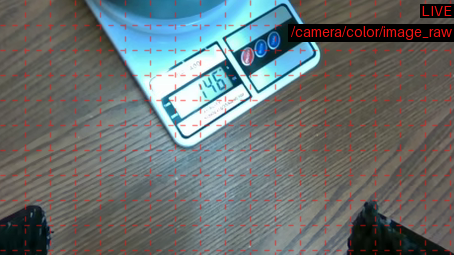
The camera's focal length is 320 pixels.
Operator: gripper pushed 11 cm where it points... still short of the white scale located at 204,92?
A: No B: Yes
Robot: B
